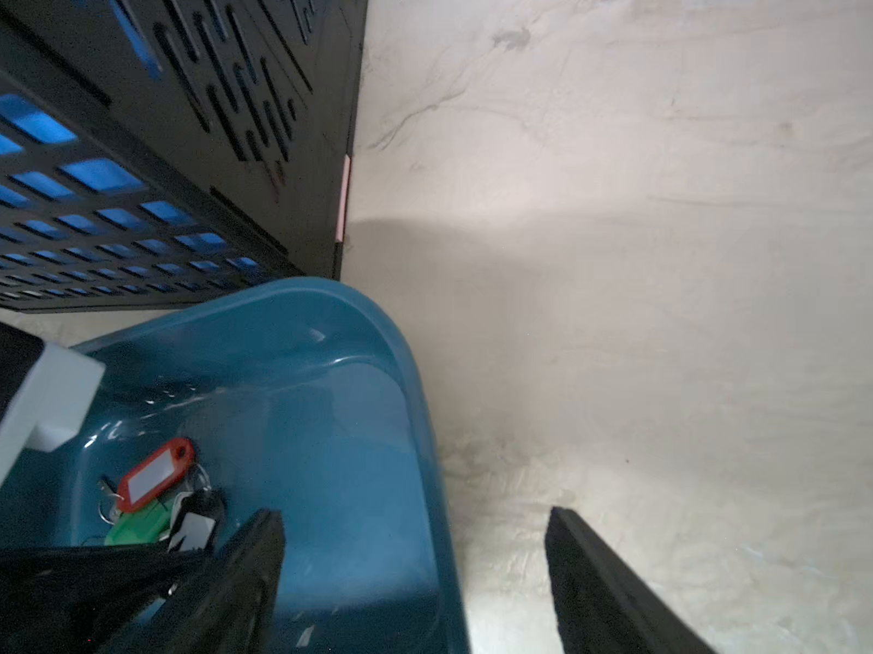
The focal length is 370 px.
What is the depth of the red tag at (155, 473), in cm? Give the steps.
Actual span ≈ 5.0 cm
Edges: (117, 503), (192, 446)
Apparent span = √((192 − 117)² + (503 − 446)²) = 94 px
Distance = focal length × actual span / apparent span = 370 × 5.0 / 94 = 19.7 cm
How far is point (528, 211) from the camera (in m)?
0.195
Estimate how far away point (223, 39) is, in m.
0.129
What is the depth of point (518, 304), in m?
0.185
